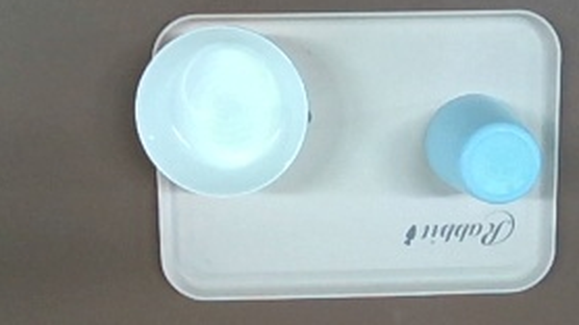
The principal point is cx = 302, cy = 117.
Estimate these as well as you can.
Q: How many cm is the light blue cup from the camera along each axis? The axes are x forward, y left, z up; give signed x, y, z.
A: (53.5, -12.1, -2.5)
